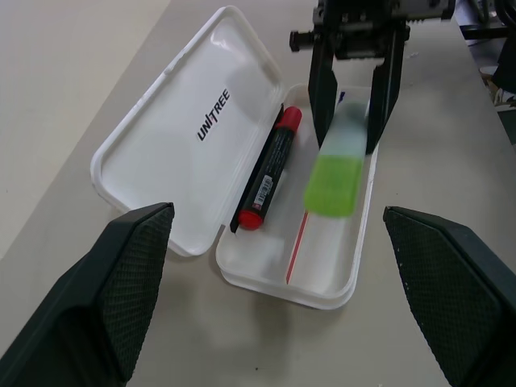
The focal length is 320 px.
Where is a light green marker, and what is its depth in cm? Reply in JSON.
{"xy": [334, 185], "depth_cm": 16.1}
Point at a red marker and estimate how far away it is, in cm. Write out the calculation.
Pixel: (251, 215)
Edge pixels: (262, 164), (281, 172)
Size in the image = √((281 - 262)² + (172 - 164)²) = 21 px
True size ≈ 1.5 cm
Distance = focal length × true size / size in the image = 320 × 1.5 / 21 = 22.9 cm
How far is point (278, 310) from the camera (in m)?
0.190
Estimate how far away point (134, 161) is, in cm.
17.3
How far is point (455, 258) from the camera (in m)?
0.068
